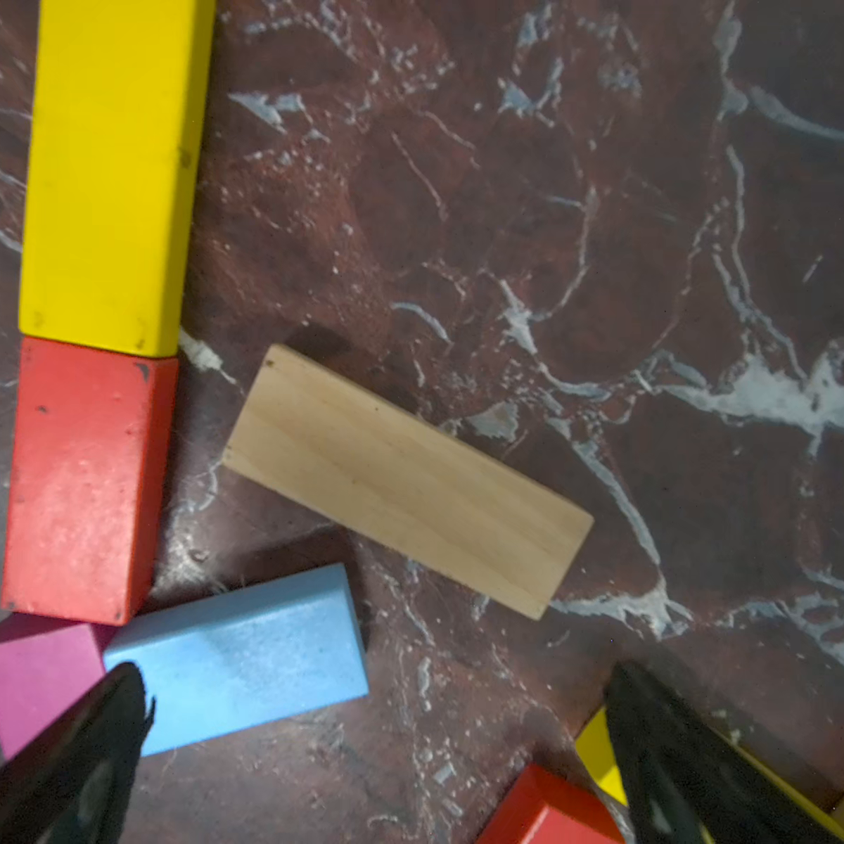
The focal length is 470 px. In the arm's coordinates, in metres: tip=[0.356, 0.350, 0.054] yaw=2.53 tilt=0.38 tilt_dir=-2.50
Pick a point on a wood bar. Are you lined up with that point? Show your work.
Wood bar: pixel (404, 480)
Going straight down, the gripper lands at: (363, 609)
Offset right in the picture: about 0.009 m
Offset up in the picture: about 0.033 m
Picture right, in the arm's axes = (cos(yaw), sin(yaw)) = (cos(2.53), sin(2.53)) = (-0.819, 0.574)
Picture up, in the arm's axes = (-sin(yaw), cos(yaw)) = (-0.574, -0.819)
Move = offset right * picture right + offset up * picture up = 0.009 * (-0.819, 0.574) + 0.033 * (-0.574, -0.819) = (-0.026, -0.022) m
Target = tip + move = (0.356, 0.350) + (-0.026, -0.022) = (0.330, 0.328) m
Distance to move = sqrt((-0.026)^2 + (-0.022)^2) = 0.034 m
Lined up (within 0.02 m)? 0.034 >= 0.02, so no
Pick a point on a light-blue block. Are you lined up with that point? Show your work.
Light-blue block: pixel (235, 659)
Going straight down, the gripper lands at: (363, 609)
Offset right in the picture: about -0.033 m
Offset up in the picture: about -0.009 m
Picture right, in the arm's axes = (cos(yaw), sin(yaw)) = (cos(2.53), sin(2.53)) = (-0.819, 0.574)
Picture up, in the arm's axes = (-sin(yaw), cos(yaw)) = (-0.574, -0.819)
Move = offset right * picture right + offset up * picture up = -0.033 * (-0.819, 0.574) + (-0.009) * (-0.574, -0.819) = (0.032, -0.012) m
Target = tip + move = (0.356, 0.350) + (0.032, -0.012) = (0.388, 0.338) m
Distance to move = sqrt(0.032^2 + (-0.012)^2) = 0.034 m
Lined up (within 0.02 m)? 0.034 >= 0.02, so no
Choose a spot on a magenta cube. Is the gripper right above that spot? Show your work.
Magenta cube: pixel (31, 673)
Going straight down, the gripper lands at: (363, 609)
Offset right in the picture: about -0.081 m
Offset up in the picture: about -0.010 m
Picture right, in the arm's axes = (cos(yaw), sin(yaw)) = (cos(2.53), sin(2.53)) = (-0.819, 0.574)
Picture up, in the arm's axes = (-sin(yaw), cos(yaw)) = (-0.574, -0.819)
Move = offset right * picture right + offset up * picture up = -0.081 * (-0.819, 0.574) + (-0.010) * (-0.574, -0.819) = (0.072, -0.038) m
Target = tip + move = (0.356, 0.350) + (0.072, -0.038) = (0.428, 0.312) m
Distance to move = sqrt(0.072^2 + (-0.038)^2) = 0.081 m
Lined up (within 0.02 m)? 0.081 >= 0.02, so no
